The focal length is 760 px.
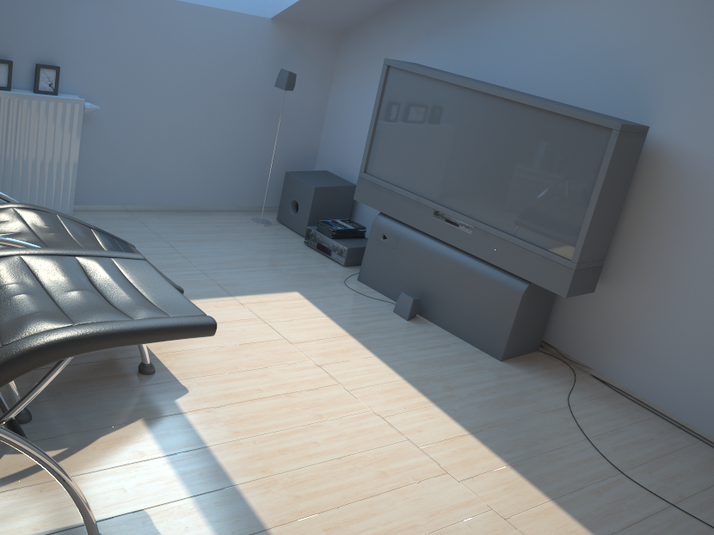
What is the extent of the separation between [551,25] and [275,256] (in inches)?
90.8

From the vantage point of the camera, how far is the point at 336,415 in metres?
3.40

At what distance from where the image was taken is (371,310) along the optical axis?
4.67m

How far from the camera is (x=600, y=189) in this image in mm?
3902

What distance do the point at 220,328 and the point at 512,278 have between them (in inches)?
64.8

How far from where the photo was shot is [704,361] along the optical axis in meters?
3.96

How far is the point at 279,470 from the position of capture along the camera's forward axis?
2924 mm

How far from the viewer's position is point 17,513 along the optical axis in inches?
94.7

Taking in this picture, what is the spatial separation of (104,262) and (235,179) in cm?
337

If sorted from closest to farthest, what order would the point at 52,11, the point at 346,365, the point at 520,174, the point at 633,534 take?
the point at 633,534 → the point at 346,365 → the point at 520,174 → the point at 52,11

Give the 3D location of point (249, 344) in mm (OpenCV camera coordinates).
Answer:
(-545, 391, 3878)

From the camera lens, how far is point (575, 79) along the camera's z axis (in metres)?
4.45

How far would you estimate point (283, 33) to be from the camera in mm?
5709

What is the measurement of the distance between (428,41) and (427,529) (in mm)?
3595

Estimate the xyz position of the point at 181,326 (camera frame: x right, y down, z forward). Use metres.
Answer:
(-0.53, 0.18, 2.30)

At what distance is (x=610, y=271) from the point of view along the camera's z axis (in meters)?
4.34

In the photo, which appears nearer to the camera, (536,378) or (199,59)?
(536,378)

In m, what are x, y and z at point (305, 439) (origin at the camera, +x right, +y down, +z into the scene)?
(-0.21, 0.71, 3.17)

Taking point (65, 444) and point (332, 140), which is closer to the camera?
point (65, 444)

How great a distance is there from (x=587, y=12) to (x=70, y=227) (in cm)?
306

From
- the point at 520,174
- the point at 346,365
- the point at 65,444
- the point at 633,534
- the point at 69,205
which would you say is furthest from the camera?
the point at 69,205

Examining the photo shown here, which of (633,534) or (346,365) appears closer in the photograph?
(633,534)

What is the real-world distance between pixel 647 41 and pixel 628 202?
867 millimetres
